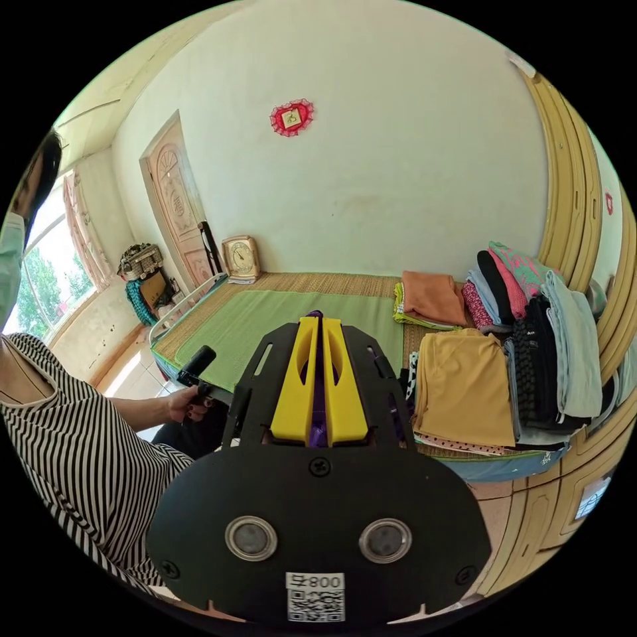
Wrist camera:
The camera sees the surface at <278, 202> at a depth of 96.1 centimeters.
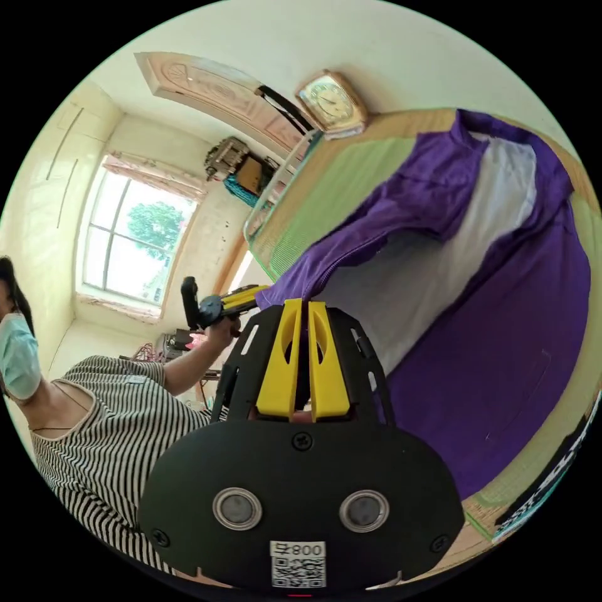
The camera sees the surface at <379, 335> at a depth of 32.0 centimeters.
